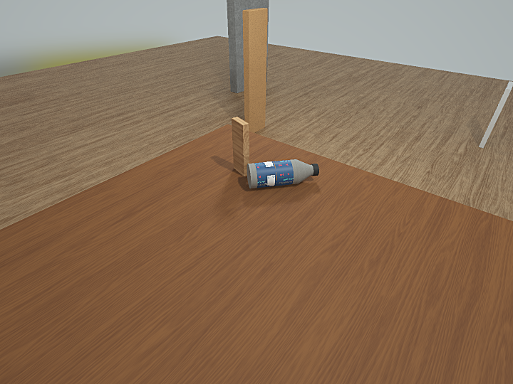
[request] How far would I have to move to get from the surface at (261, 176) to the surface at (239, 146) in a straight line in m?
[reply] around 0.101 m
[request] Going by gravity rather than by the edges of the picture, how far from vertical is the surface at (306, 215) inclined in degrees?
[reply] around 90 deg
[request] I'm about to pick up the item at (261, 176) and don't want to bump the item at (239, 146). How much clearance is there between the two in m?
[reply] around 0.017 m
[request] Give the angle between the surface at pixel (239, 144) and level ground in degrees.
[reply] around 90 deg
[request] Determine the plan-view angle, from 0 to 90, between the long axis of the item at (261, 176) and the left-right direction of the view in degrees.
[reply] around 11 deg
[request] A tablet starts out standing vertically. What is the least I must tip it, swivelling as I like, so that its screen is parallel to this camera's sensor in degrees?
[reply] around 36 deg
